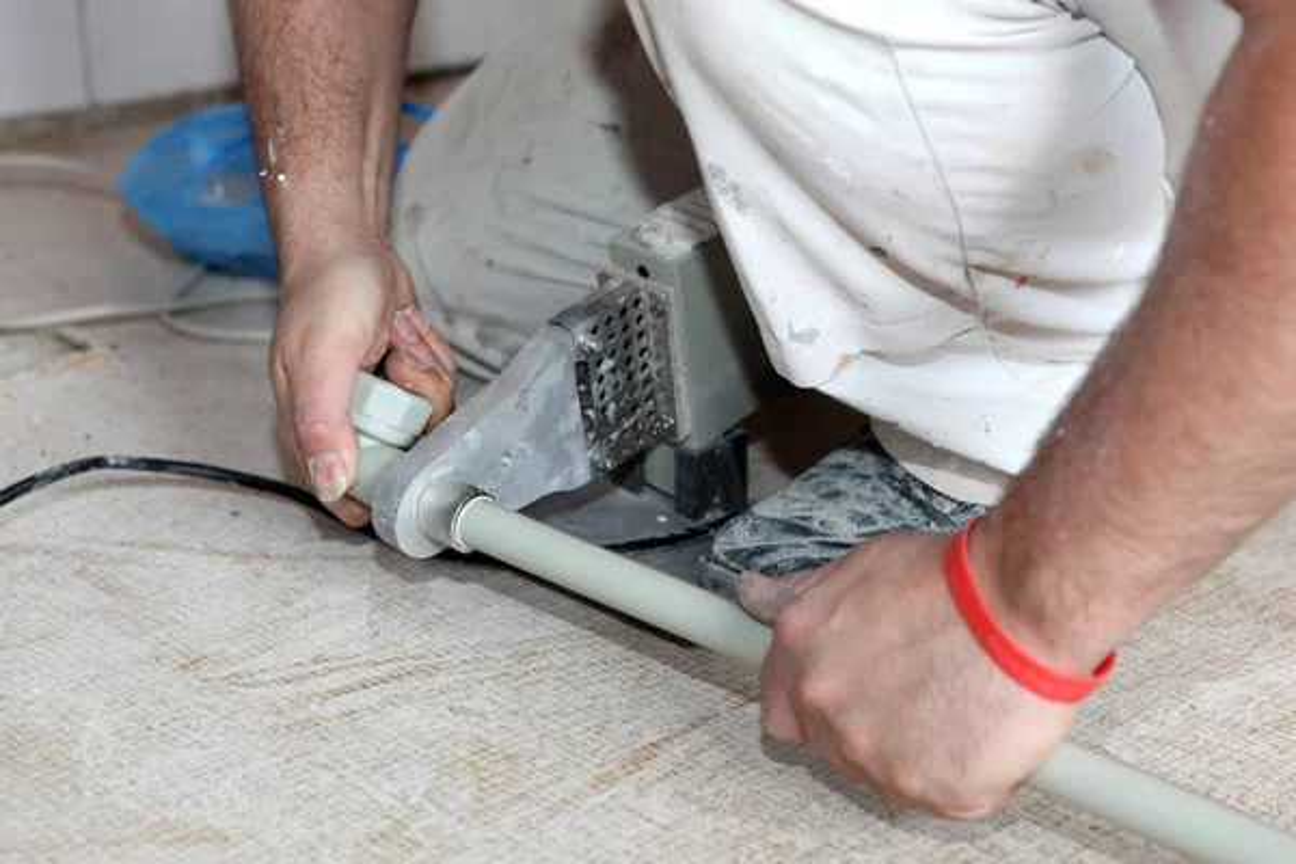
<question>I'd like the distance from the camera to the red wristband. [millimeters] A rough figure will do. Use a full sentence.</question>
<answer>The red wristband lies at roughly 766 millimeters from the camera.</answer>
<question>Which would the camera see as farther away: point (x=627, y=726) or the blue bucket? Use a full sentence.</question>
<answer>Of point (x=627, y=726) and the blue bucket, the one sitting further away is the blue bucket.</answer>
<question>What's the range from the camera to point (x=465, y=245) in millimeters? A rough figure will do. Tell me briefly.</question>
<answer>Along the camera's viewing axis, point (x=465, y=245) is 1258 millimeters out.</answer>
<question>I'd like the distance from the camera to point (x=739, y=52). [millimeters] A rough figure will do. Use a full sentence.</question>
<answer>From the viewpoint of this photo, point (x=739, y=52) is 917 millimeters away.</answer>
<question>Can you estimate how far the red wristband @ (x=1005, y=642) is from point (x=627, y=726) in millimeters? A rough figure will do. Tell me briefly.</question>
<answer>Point (x=627, y=726) and the red wristband @ (x=1005, y=642) are 215 millimeters apart.</answer>
